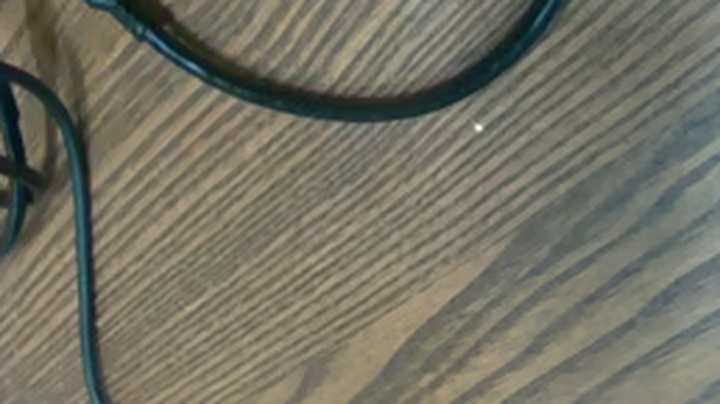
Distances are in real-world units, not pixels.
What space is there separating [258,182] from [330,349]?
49 mm

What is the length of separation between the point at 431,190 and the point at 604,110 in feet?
0.149

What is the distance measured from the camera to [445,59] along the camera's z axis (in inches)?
7.09

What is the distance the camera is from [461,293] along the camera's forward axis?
0.679 feet

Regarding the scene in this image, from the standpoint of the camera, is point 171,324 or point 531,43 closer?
point 531,43

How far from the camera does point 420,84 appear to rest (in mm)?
187

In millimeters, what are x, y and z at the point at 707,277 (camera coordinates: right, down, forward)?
(67, 14, 172)

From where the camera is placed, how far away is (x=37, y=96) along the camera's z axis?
0.805ft

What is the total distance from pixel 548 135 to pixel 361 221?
0.055 metres

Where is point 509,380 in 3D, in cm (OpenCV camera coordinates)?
(3.5, 4.1, 21.2)

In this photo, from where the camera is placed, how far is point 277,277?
237 millimetres

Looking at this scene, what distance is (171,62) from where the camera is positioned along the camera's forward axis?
22.1cm

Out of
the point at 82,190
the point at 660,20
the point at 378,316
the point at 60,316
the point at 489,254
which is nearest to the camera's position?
the point at 660,20

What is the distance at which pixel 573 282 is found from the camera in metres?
0.190

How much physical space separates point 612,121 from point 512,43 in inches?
0.94

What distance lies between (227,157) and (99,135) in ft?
0.145

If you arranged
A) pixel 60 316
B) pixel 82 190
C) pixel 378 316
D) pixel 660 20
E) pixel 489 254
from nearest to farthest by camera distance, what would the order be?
pixel 660 20, pixel 489 254, pixel 378 316, pixel 82 190, pixel 60 316

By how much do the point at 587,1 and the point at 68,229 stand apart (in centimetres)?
17.9

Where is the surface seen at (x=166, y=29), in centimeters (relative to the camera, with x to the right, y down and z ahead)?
(-4.6, -4.2, 21.7)

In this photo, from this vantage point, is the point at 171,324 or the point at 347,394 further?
the point at 171,324

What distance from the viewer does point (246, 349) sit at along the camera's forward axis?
25.8cm

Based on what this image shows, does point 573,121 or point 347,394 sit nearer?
point 573,121

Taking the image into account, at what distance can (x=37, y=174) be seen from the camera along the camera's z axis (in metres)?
0.268
